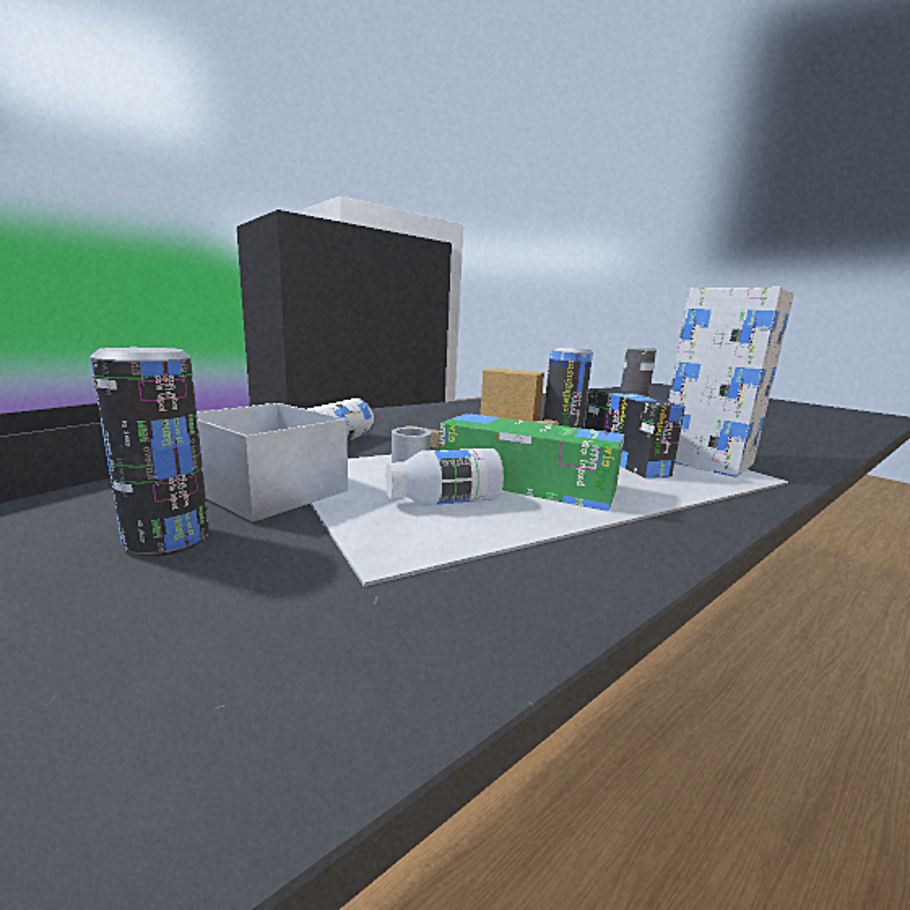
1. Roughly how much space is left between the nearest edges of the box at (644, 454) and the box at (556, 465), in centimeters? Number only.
6
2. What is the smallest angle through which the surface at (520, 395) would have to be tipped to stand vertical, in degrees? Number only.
0
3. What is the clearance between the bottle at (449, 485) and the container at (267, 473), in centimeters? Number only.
4
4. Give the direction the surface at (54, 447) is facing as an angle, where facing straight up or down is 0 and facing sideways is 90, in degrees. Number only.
90
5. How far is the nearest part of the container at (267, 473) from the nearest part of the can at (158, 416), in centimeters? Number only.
3
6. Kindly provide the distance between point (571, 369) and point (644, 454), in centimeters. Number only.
13
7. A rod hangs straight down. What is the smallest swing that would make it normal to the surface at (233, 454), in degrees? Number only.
90
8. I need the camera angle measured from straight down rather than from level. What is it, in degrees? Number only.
74
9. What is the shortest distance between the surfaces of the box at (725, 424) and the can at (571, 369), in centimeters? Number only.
10
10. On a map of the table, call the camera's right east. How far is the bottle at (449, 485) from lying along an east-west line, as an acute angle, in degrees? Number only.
19
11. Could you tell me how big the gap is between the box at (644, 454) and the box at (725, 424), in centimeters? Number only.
4
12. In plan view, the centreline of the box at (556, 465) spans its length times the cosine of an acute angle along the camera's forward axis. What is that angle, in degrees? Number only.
66
